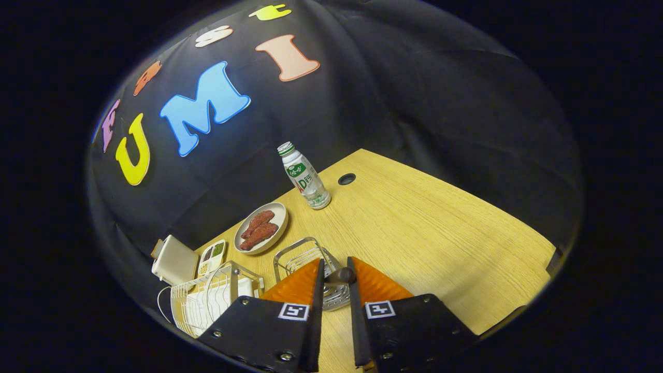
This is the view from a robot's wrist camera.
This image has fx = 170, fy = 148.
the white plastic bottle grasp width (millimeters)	59
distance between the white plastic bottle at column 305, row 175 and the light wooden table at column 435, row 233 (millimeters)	284
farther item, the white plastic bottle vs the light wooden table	white plastic bottle
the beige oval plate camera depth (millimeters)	481
